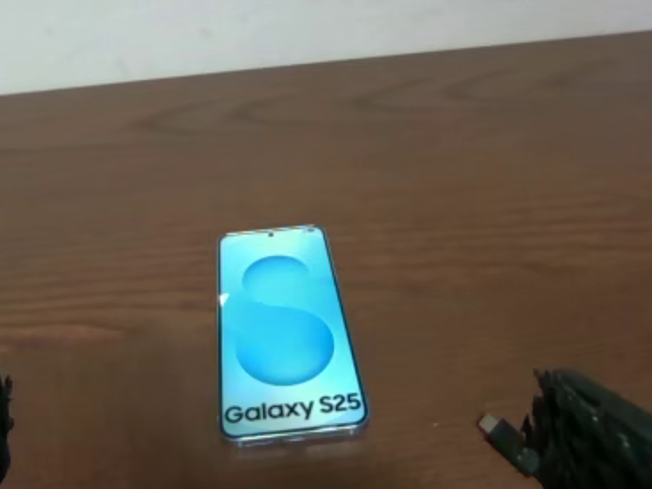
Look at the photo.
The phone at [292, 397] is located 7 inches from the end effector's fingertips.
